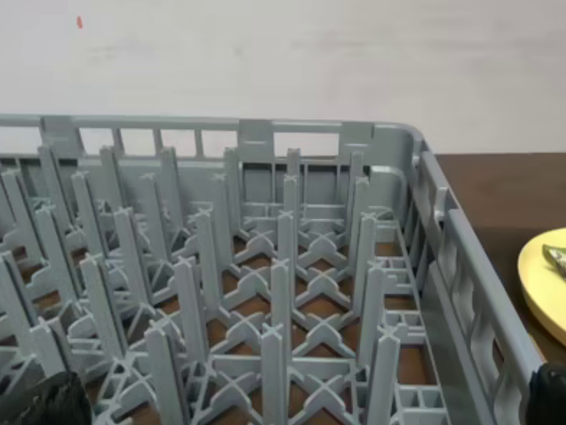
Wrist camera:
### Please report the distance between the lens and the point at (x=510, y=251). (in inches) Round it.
16 inches

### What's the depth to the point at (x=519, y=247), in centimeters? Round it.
42 centimeters

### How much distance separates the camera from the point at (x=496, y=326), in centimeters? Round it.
21 centimeters

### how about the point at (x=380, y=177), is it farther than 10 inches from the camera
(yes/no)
yes

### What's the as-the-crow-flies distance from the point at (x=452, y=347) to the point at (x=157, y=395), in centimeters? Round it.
16 centimeters

